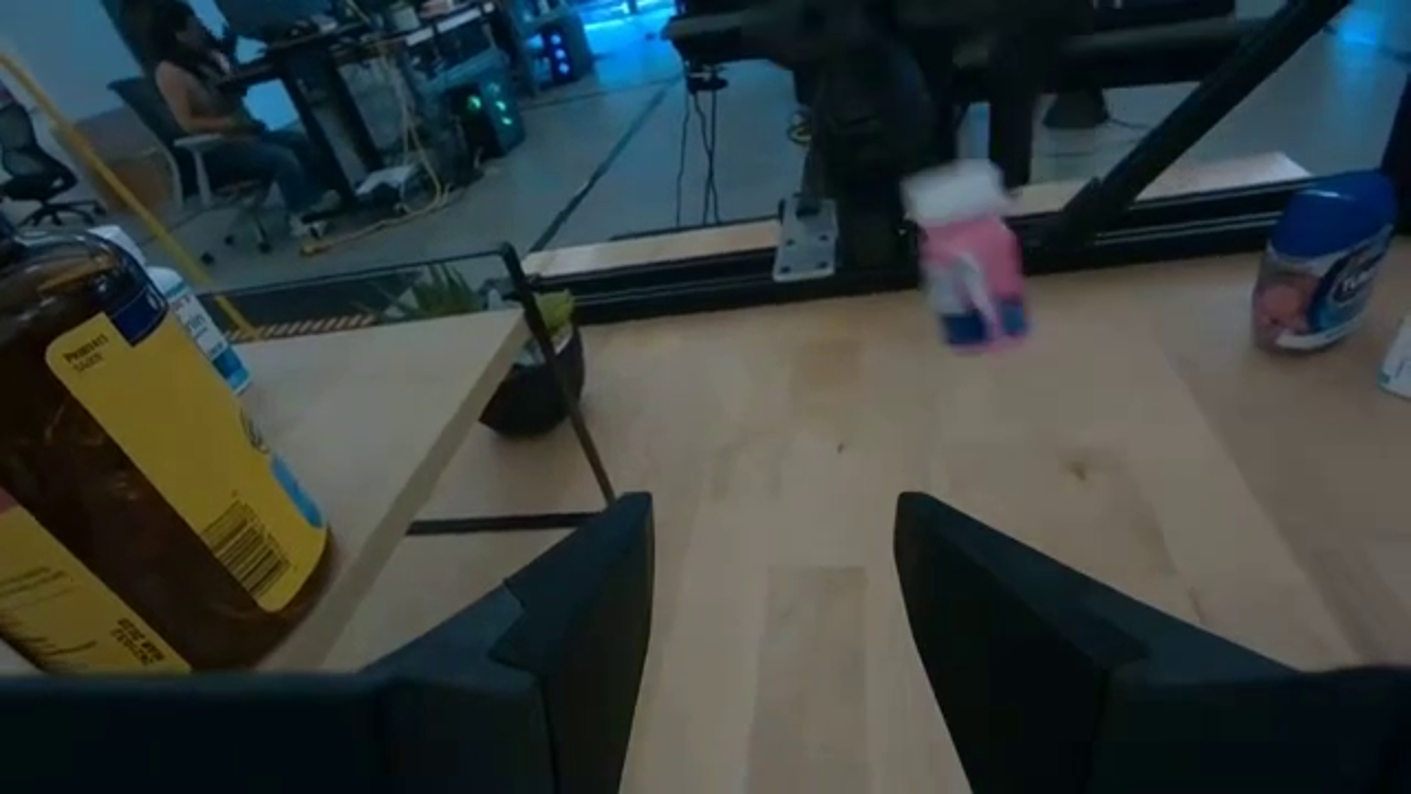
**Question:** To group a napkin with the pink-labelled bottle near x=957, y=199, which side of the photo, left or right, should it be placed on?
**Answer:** right

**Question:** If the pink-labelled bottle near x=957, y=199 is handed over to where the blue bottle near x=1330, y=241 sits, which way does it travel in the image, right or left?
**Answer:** right

